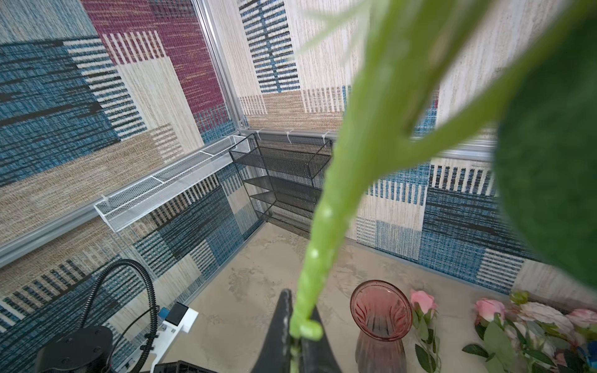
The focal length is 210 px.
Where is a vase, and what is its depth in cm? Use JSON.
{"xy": [380, 306], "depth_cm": 38.6}
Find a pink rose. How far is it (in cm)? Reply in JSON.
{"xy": [419, 297], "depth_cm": 52.3}
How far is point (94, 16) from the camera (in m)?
0.477
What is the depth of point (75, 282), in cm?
52.5
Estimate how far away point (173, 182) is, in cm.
61.8
